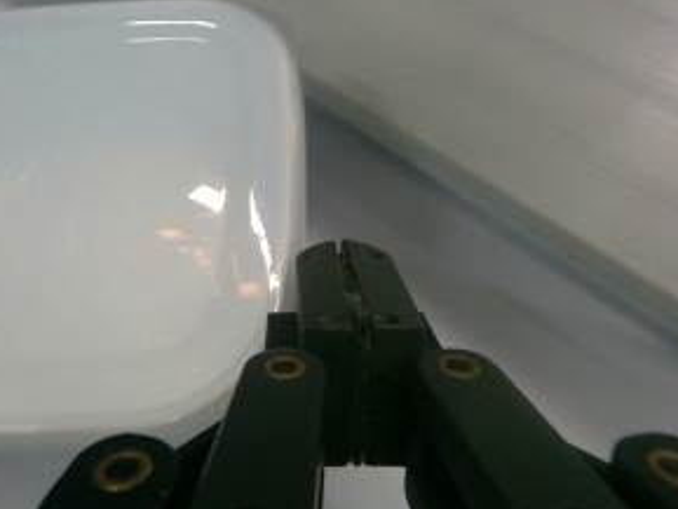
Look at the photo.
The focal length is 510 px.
How far into the scene is the surface at (404, 238), counting from the camera in centimetres? Roughly is fine. Leave out the unit.
17
Which would the camera see as farther away: the surface at (392, 310) or the surface at (597, 353)?
surface at (597, 353)
What's the distance from my viewpoint to the surface at (449, 22) in centimetres? Roughly is fine. Leave out the unit.
20
How do the surface at (282, 1) and the surface at (52, 73) compare, which is closer to the camera?
surface at (52, 73)
Say whether the surface at (360, 59) is located less than 40 cm from the camera that shot this. Answer yes or no.
yes
